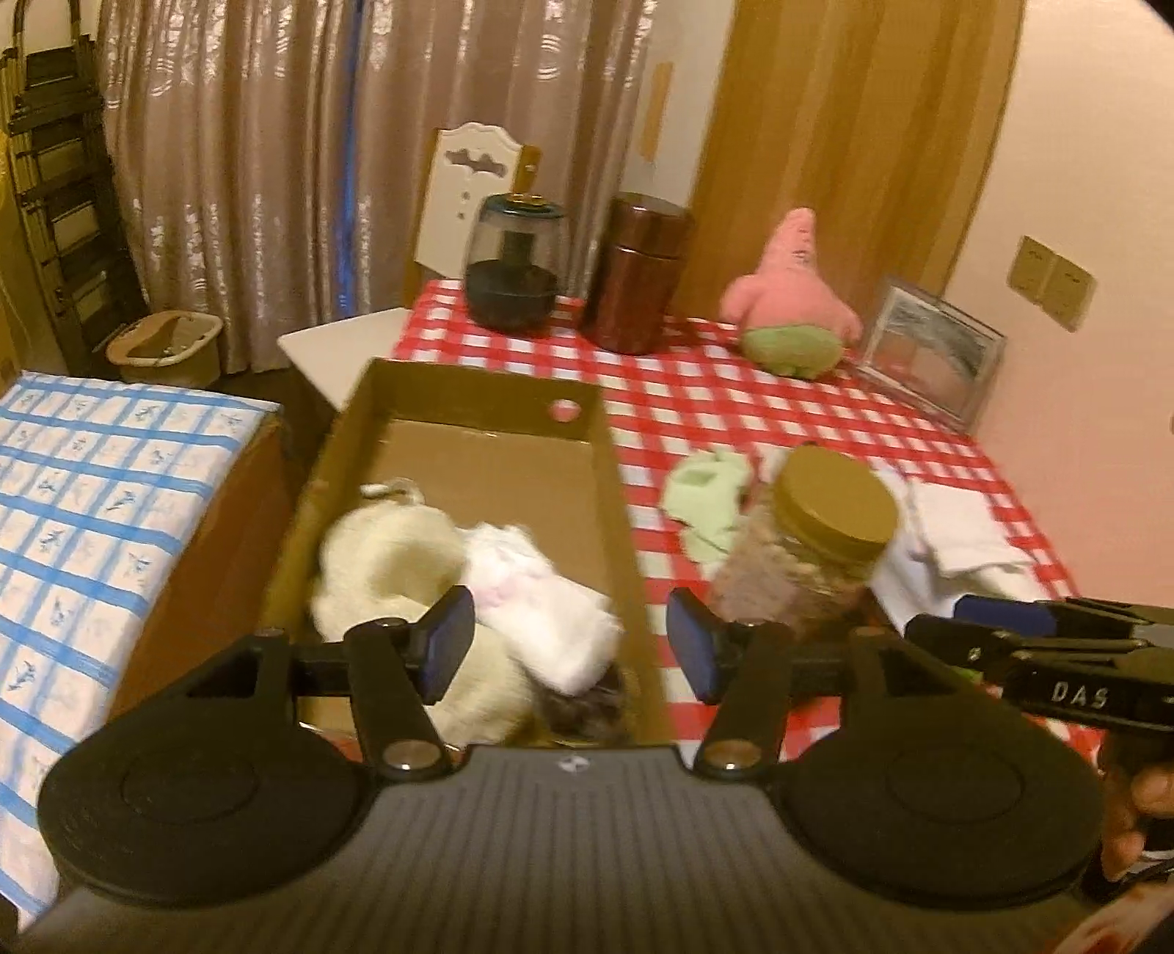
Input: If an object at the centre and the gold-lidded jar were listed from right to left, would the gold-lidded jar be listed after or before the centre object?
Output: Before.
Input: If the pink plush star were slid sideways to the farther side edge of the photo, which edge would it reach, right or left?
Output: Left.
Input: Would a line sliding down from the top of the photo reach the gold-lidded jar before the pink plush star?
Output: No.
